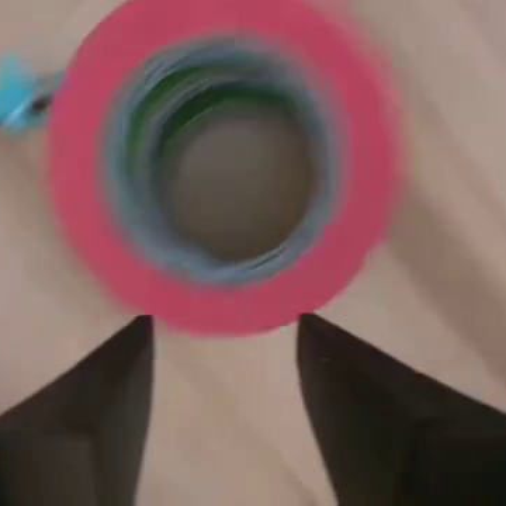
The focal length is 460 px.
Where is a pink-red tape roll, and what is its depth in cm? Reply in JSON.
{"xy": [151, 26], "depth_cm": 15.0}
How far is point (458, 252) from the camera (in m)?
0.225
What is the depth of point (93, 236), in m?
0.163
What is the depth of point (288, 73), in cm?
14.9
